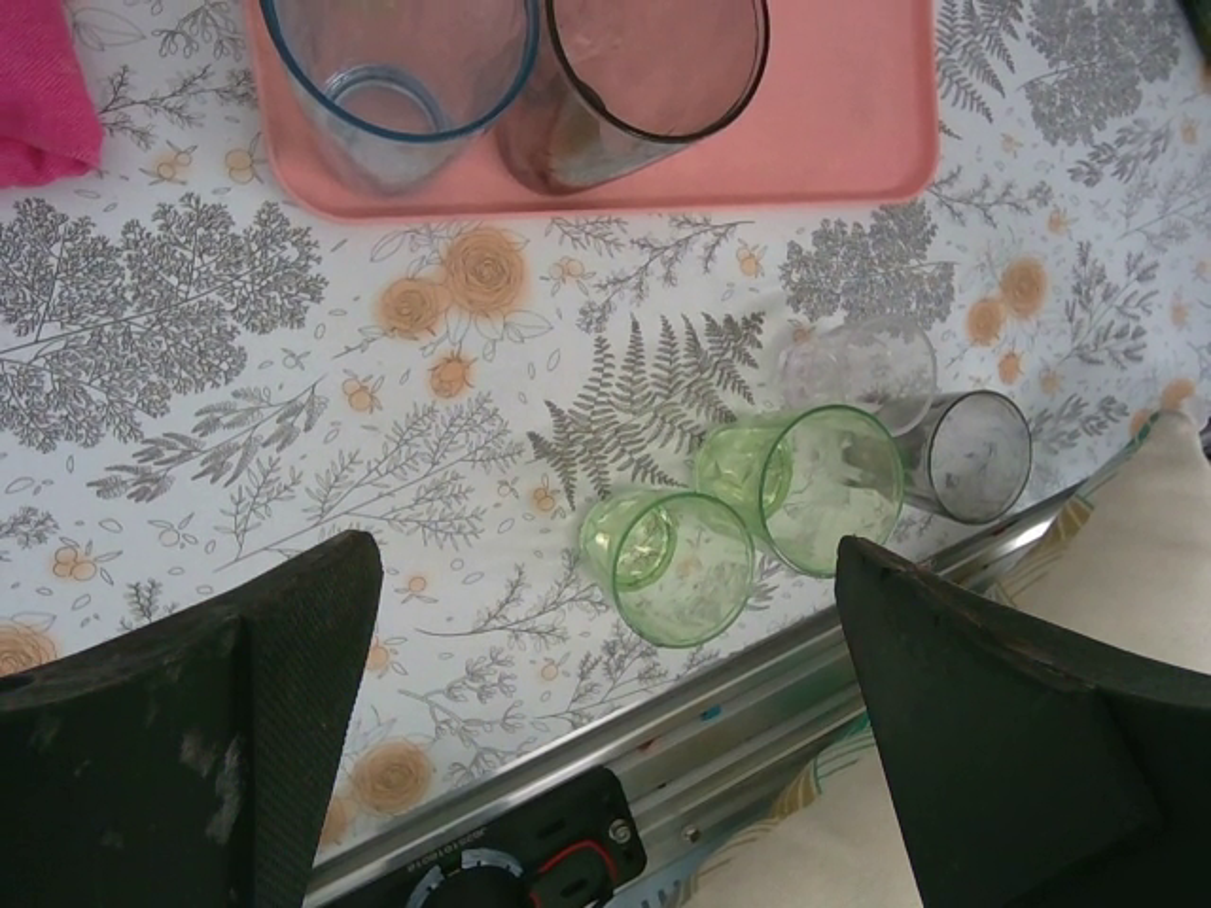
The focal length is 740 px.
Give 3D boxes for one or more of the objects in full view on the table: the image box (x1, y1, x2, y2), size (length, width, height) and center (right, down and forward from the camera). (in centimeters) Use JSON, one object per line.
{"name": "clear drinking glass", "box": [581, 490, 753, 647], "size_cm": [7.6, 7.2, 7.9], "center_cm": [2.4, 5.2, 38.0]}

